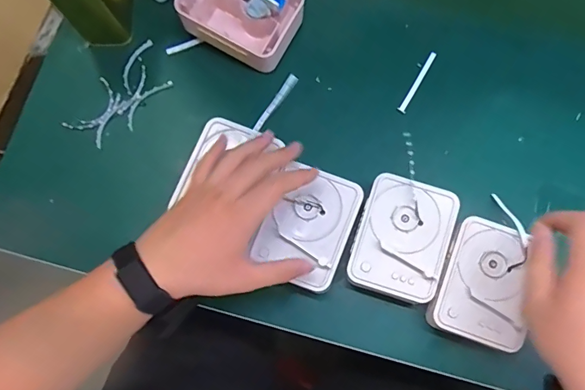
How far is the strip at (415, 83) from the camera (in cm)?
52.7
